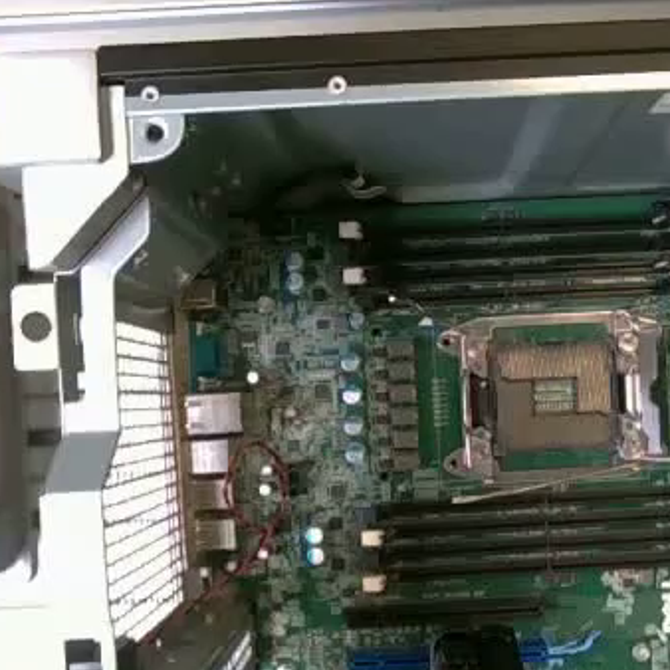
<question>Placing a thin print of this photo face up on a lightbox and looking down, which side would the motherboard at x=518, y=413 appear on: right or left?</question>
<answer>Right.</answer>
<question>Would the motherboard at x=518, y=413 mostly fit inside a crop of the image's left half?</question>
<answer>No.</answer>
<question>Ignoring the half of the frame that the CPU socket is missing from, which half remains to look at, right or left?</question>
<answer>Right.</answer>
